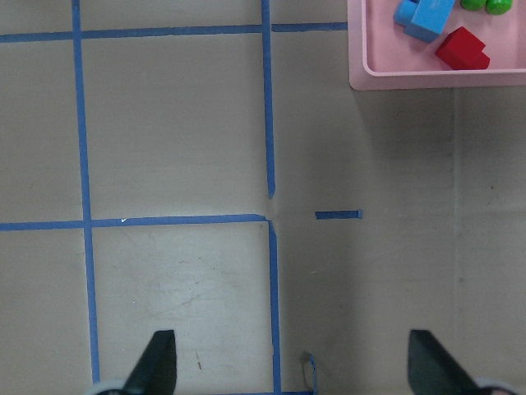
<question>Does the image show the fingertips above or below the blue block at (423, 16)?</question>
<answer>Below.</answer>
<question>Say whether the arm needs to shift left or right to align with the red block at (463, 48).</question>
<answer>Right.</answer>
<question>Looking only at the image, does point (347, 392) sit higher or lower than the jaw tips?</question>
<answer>Lower.</answer>
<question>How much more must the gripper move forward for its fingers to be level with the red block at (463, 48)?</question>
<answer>31.7 centimeters.</answer>
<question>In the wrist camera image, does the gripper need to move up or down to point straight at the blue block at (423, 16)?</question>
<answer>Up.</answer>
